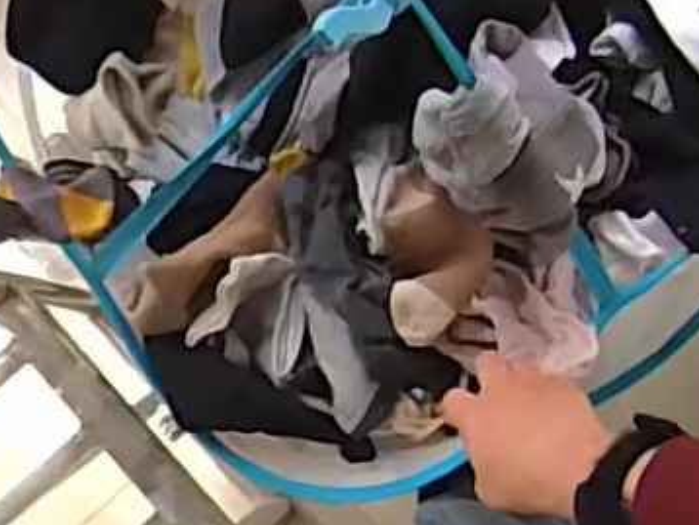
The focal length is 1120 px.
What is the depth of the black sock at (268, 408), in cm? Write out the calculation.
Edge pixels: (145, 339), (362, 462)
Actual size ≈ 17.0 cm
Apparent size = sqrt((362 - 145)^2 + (462 - 339)^2) = 249 px
Depth = focal length * actual size / apparent size = 1120 * 17.0 / 249 = 76.5 cm
